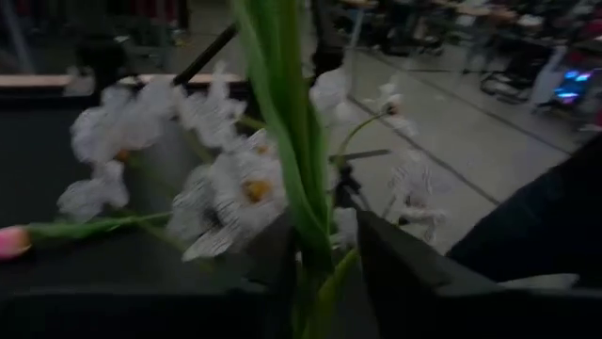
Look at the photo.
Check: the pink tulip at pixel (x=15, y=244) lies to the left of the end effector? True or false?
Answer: true
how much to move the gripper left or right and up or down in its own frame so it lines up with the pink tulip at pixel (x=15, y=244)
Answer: 35.2 centimeters to the left, then 14.7 centimeters down
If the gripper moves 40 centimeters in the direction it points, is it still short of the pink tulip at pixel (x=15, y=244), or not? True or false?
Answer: false
